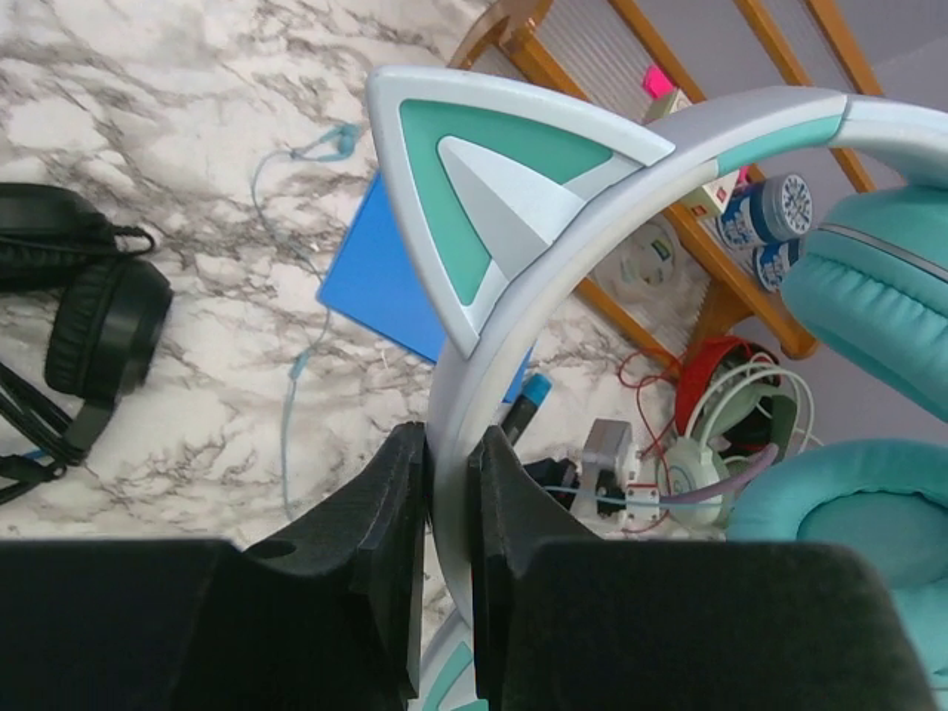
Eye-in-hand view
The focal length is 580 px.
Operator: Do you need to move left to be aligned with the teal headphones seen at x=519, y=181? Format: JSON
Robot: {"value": false}
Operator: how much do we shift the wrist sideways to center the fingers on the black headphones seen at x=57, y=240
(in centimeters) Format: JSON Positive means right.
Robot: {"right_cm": -24.2}
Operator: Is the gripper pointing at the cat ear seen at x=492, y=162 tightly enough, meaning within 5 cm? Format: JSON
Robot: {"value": false}
